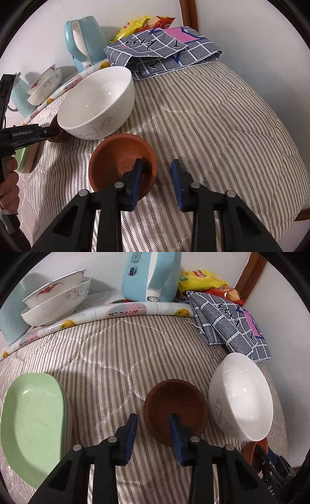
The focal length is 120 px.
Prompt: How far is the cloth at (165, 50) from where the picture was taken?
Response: 23.4 centimetres

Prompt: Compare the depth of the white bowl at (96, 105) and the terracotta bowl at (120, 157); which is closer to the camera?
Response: the terracotta bowl

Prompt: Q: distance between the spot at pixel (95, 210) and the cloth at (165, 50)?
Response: 30.7 centimetres

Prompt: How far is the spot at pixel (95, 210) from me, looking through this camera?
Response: 6.0 centimetres

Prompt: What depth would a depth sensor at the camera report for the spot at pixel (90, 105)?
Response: 17.9 centimetres

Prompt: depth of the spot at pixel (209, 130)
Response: 14.4 centimetres

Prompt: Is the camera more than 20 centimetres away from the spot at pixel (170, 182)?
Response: no

